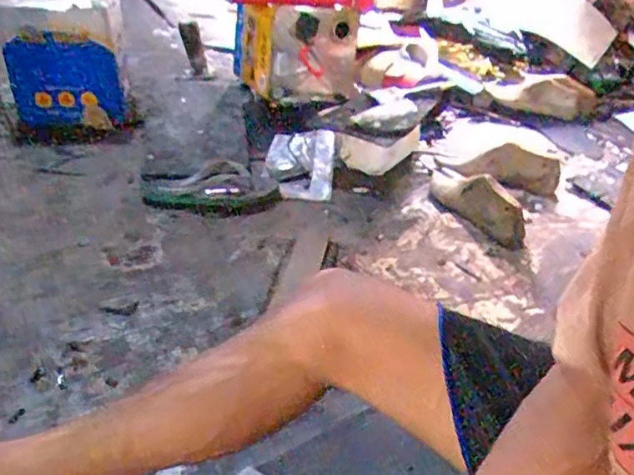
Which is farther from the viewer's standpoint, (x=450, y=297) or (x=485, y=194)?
(x=485, y=194)

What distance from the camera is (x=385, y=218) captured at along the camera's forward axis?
3.230ft

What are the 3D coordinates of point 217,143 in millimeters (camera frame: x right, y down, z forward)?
(-225, -212, 1247)

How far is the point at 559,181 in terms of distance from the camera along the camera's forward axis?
108.6cm

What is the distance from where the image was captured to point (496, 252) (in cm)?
90.6

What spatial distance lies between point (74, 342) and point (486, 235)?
2.140 feet

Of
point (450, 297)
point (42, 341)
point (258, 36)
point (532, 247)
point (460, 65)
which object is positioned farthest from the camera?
point (460, 65)

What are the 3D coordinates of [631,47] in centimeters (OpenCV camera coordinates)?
(78.4, -47.3, 137.5)

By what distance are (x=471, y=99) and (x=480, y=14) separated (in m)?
0.36

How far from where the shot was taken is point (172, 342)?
744 millimetres

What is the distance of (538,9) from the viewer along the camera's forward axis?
1511 mm

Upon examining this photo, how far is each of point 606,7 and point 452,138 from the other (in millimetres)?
566

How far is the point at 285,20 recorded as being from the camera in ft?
3.98

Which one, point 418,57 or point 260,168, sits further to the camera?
point 418,57

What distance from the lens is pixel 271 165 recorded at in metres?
1.13

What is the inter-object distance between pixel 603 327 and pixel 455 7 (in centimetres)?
149.9

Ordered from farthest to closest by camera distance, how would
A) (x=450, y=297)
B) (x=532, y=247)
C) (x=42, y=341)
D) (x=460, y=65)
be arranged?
(x=460, y=65), (x=532, y=247), (x=450, y=297), (x=42, y=341)

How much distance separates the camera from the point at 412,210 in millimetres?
1018

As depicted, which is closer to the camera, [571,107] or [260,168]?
[260,168]

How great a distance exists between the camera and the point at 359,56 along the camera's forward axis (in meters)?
1.48

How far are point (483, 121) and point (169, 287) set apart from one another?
890mm

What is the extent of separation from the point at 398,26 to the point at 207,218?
3.612 feet

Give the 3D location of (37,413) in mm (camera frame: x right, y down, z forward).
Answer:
(-329, 208, 650)
